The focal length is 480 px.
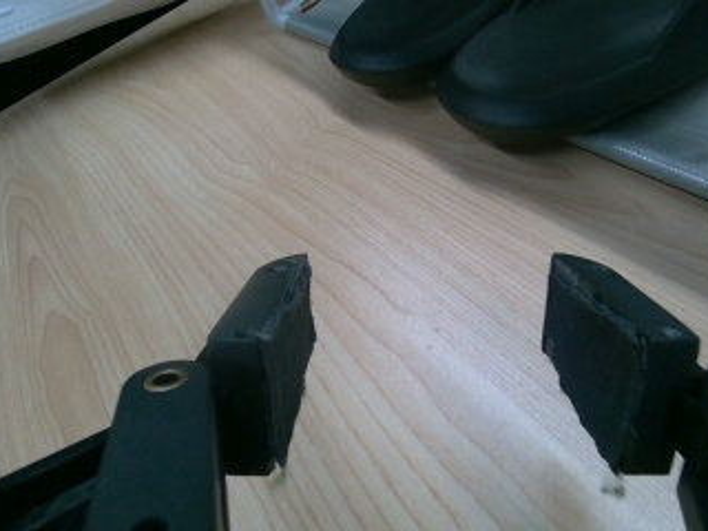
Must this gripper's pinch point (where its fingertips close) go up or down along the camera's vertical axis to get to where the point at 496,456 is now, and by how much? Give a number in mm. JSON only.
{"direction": "down", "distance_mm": 53}

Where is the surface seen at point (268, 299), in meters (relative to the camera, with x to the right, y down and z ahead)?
(-0.014, 0.006, 0.082)

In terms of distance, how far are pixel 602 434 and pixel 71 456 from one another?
0.08 m

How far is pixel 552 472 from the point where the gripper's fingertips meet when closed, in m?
0.07

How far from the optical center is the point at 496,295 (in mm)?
181

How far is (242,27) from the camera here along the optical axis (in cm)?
42.0

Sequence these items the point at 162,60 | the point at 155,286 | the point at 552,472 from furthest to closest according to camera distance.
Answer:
the point at 162,60 > the point at 155,286 > the point at 552,472

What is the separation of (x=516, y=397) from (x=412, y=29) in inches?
7.63

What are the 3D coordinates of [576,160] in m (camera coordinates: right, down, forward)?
(0.101, -0.048, 0.210)

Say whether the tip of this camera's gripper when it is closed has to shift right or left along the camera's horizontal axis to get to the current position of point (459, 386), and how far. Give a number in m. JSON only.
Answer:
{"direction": "right", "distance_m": 0.019}

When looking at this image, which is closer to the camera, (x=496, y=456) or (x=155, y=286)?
(x=496, y=456)

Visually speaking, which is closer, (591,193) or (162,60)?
(591,193)

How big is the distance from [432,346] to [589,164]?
110 mm

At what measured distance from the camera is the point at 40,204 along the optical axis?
0.34 metres

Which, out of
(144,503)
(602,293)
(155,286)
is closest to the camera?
(144,503)

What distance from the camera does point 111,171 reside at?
13.22 inches

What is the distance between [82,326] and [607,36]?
0.915 ft

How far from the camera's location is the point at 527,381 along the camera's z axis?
15.7cm

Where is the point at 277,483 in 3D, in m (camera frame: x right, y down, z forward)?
(-0.026, 0.074, 0.166)

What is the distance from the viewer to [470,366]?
16.8 centimetres

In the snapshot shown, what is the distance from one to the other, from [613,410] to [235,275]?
18.9cm

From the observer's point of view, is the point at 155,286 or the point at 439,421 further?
the point at 155,286

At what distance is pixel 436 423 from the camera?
159 millimetres

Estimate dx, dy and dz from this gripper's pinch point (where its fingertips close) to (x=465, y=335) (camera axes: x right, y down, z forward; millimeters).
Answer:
(24, 19, 64)

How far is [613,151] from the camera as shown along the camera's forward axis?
197 millimetres

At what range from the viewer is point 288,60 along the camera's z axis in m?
0.35

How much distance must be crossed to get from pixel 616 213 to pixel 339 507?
15.1 cm
